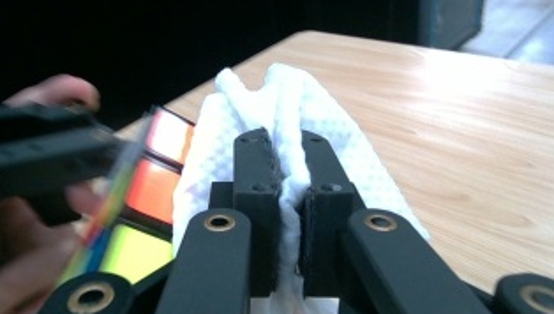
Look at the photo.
Is the folded white wipe at pixel (288, 134) in front of pixel (512, 299), as seen from the camera?
=> No
What's the distance to pixel (346, 286) from the camera position (meters)? Use a full sentence.
=> From the lens, pixel (346, 286) is about 0.073 meters away.
What depth does the camera see pixel (224, 224) at (meters)? Use a full sentence.
=> The camera is separated from pixel (224, 224) by 0.071 meters.
Pixel (426, 13) is how far from the camera (meters)? Use a full sentence.
=> The estimated depth of pixel (426, 13) from the camera is 1.428 meters.
Depth of pixel (359, 145) from the viewer (meters)? Use a full sentence.
=> In this image, the depth of pixel (359, 145) is roughly 0.125 meters.
Find the distance between pixel (512, 299) and the folded white wipe at pixel (288, 134). Measure in meters. Use a full sentence.
=> In the real scene, pixel (512, 299) and the folded white wipe at pixel (288, 134) are separated by 0.053 meters, point to point.
